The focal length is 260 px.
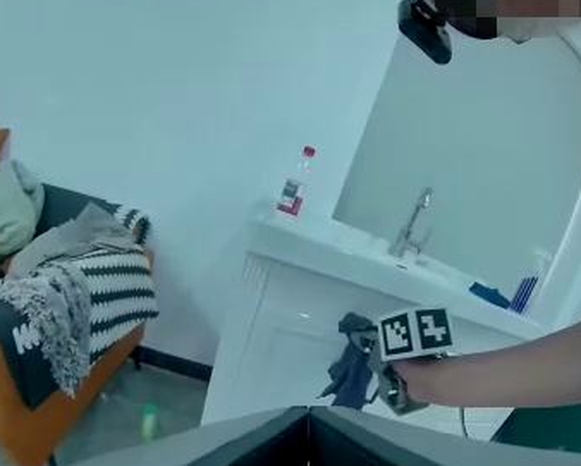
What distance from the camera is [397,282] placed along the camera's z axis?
1.406ft

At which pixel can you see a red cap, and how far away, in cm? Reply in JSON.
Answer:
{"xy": [308, 152], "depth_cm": 72.0}

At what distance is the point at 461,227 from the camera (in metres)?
1.12

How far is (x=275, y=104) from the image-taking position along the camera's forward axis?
0.85 meters

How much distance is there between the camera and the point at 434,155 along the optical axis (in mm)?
1065

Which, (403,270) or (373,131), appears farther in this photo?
(373,131)

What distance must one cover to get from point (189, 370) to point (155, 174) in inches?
31.17

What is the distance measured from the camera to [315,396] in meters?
0.49

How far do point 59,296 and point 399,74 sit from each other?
1344mm

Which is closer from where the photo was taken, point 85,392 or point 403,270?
point 403,270

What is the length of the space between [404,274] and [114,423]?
3.248 feet

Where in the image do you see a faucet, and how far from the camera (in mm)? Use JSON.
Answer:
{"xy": [413, 220], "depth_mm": 859}

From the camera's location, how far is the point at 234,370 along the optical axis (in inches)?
18.36

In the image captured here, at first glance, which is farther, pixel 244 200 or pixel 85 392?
pixel 244 200

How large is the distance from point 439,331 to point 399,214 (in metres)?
0.88

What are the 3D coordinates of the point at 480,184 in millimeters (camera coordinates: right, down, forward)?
(904, -265, 1093)

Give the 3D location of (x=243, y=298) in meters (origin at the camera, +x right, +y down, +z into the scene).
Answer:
(-0.085, 0.114, 0.445)

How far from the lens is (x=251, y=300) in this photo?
0.45 metres

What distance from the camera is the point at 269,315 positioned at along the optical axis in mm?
455
